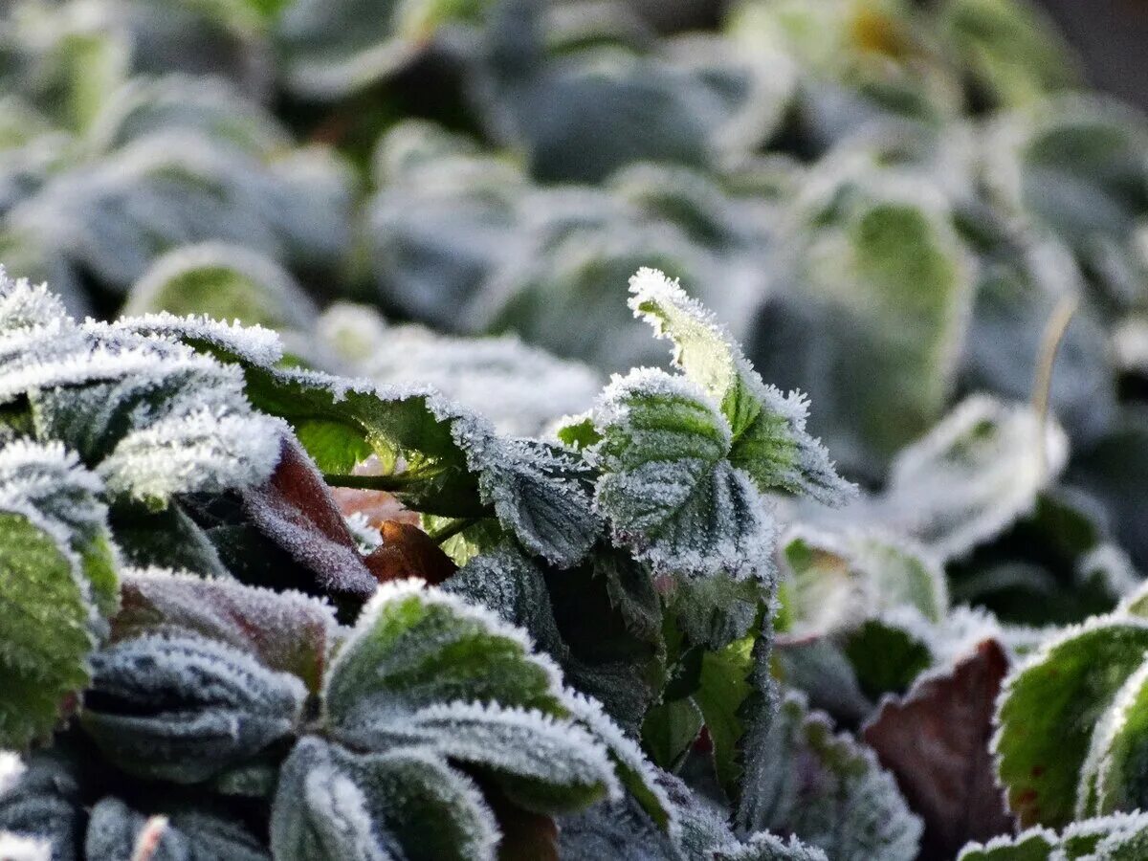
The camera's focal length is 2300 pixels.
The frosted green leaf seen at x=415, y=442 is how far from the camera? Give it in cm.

23.4 centimeters

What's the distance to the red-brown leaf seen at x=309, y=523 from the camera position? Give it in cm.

23.0 centimeters

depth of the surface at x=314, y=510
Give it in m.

0.231 meters

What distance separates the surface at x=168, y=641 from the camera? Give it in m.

0.208 meters

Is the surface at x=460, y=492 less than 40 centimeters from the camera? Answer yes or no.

yes

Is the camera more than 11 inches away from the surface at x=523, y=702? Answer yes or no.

no

